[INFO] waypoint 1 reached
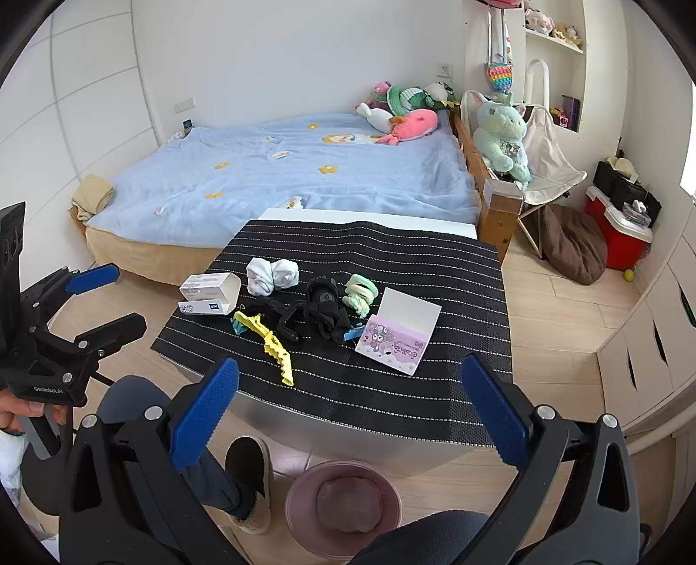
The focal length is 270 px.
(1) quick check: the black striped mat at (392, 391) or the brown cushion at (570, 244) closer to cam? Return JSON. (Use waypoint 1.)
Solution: {"value": "black striped mat"}
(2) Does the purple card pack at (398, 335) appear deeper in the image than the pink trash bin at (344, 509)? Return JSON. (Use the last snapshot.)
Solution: {"value": false}
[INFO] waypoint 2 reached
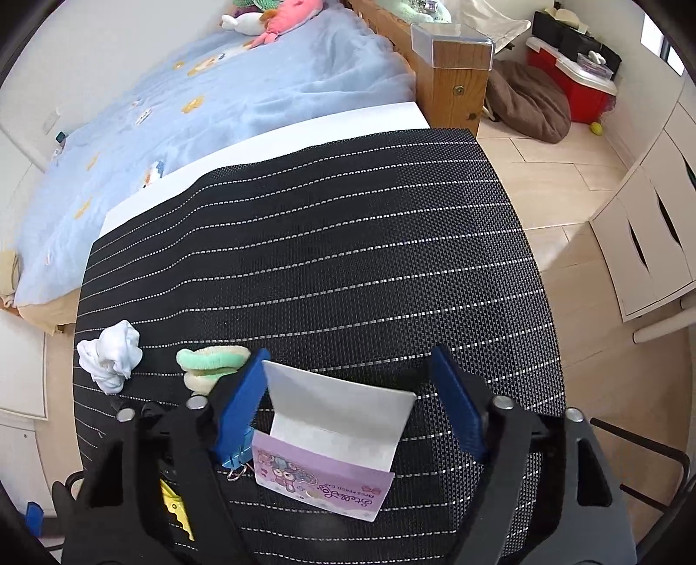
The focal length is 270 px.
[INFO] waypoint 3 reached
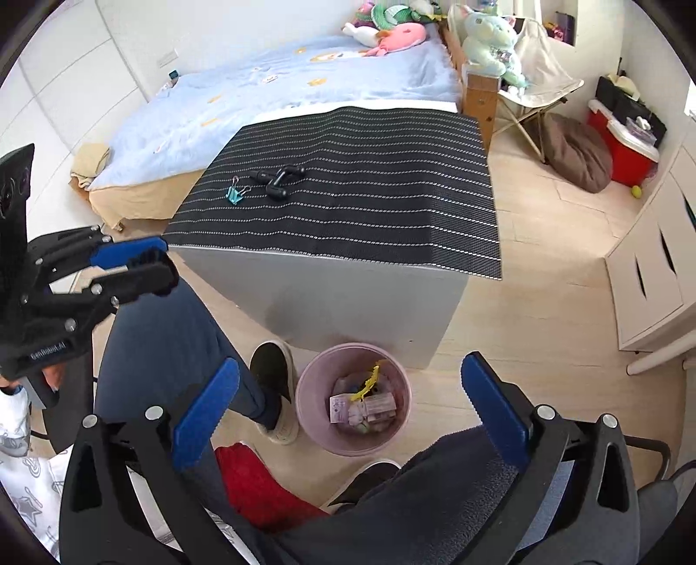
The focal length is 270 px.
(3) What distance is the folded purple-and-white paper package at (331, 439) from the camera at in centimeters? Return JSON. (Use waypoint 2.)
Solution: {"value_cm": 11.3}
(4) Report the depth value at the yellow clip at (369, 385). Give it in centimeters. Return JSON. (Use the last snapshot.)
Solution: {"value_cm": 56.7}
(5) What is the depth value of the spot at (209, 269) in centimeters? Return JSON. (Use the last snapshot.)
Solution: {"value_cm": 34.9}
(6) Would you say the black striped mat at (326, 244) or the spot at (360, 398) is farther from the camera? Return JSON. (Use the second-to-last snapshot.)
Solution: {"value": "black striped mat at (326, 244)"}
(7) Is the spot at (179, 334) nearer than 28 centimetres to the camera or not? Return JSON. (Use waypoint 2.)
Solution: {"value": true}
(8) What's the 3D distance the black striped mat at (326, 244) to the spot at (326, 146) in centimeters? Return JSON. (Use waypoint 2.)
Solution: {"value_cm": 8.6}
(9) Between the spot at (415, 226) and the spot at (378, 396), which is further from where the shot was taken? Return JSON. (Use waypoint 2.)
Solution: {"value": "spot at (415, 226)"}
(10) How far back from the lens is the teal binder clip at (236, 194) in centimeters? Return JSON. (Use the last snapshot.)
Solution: {"value_cm": 30.9}
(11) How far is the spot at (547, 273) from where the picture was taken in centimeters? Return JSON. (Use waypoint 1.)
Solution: {"value_cm": 95.5}
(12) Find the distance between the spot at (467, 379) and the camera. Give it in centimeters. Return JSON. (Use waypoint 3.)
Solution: {"value_cm": 10.1}
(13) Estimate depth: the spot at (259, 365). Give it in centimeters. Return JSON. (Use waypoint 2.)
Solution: {"value_cm": 10.5}
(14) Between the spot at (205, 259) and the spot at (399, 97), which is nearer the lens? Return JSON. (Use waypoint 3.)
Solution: {"value": "spot at (205, 259)"}
